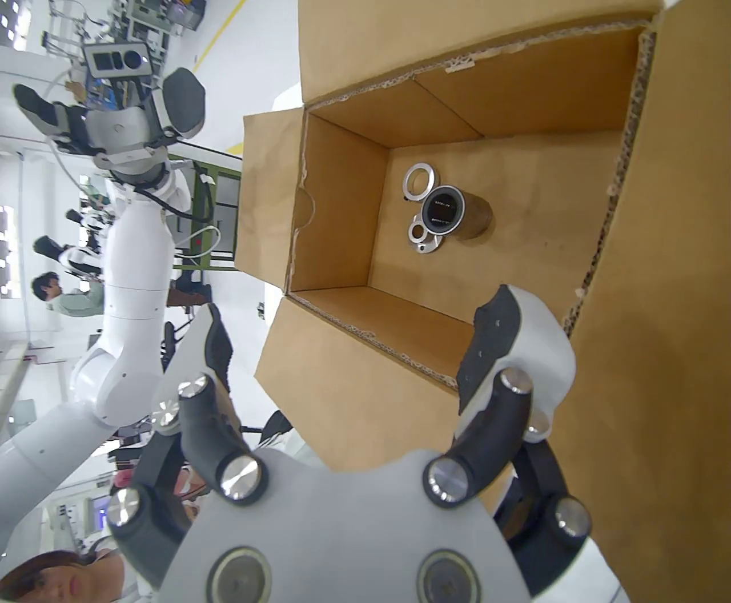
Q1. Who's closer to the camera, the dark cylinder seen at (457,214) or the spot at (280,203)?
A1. Should be the dark cylinder seen at (457,214).

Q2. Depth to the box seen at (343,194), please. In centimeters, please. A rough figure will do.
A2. Its depth is about 37 centimeters.

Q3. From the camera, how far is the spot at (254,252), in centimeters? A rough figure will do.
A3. I'd estimate 40 centimeters.

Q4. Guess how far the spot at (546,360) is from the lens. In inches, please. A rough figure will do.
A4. Approximately 3 inches.

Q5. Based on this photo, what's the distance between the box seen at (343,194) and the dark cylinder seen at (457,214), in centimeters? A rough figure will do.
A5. About 17 centimeters.

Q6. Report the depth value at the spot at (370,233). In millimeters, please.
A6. That's 429 millimeters.

